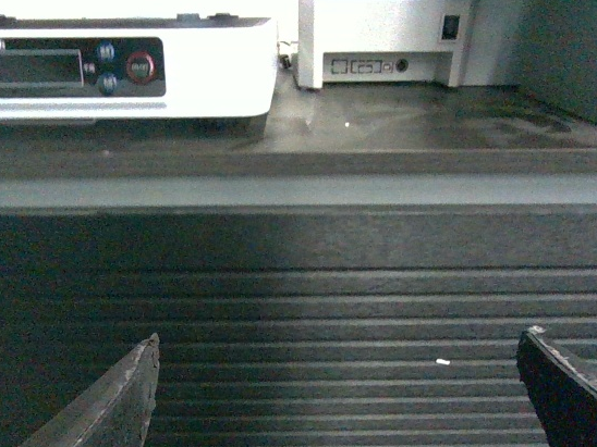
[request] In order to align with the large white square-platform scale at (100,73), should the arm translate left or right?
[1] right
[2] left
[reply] 2
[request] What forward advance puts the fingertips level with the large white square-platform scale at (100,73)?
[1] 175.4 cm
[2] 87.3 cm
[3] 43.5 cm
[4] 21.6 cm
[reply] 4
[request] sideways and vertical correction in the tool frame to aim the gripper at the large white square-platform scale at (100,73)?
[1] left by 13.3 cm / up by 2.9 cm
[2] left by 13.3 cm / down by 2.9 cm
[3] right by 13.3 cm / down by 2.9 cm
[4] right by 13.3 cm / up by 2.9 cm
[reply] 1
